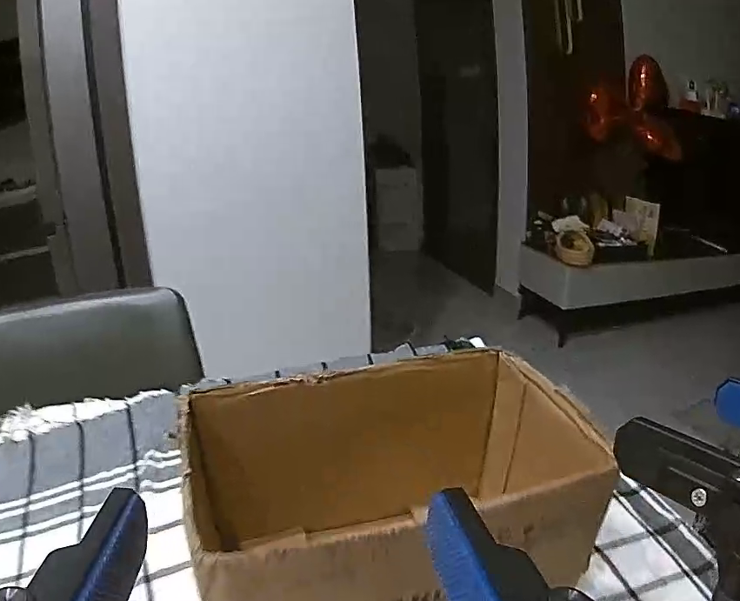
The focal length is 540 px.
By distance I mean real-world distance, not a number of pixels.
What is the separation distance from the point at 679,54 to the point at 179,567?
3.398 m

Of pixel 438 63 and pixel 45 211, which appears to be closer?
pixel 45 211

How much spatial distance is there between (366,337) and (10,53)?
9.694 feet

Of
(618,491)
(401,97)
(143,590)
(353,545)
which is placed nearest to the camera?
(353,545)

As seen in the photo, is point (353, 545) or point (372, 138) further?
point (372, 138)

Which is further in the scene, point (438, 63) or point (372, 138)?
point (372, 138)

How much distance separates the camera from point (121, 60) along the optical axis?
1106 millimetres

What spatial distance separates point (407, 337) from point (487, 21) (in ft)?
5.850

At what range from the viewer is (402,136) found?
3.614 m

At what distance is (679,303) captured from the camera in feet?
9.106

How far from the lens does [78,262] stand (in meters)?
1.425

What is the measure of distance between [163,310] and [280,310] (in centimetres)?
80.4

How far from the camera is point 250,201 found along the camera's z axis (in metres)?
1.339

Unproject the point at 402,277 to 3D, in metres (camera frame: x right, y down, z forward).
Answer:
(0.197, -0.144, 3.258)

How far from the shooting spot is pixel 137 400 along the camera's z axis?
599mm

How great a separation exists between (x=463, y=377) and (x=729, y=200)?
332.3cm

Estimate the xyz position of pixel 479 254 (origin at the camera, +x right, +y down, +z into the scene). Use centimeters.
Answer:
(63.8, -27.2, 306.2)

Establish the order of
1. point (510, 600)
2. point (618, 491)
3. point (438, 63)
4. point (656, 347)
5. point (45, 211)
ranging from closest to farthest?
point (510, 600), point (618, 491), point (45, 211), point (656, 347), point (438, 63)

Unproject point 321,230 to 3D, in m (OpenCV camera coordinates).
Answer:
(-0.129, -0.189, 1.436)

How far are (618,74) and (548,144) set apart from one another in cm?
62.4

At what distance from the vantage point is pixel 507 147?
261.5cm

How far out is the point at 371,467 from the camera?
15.24 inches

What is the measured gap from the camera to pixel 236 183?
1.311 meters
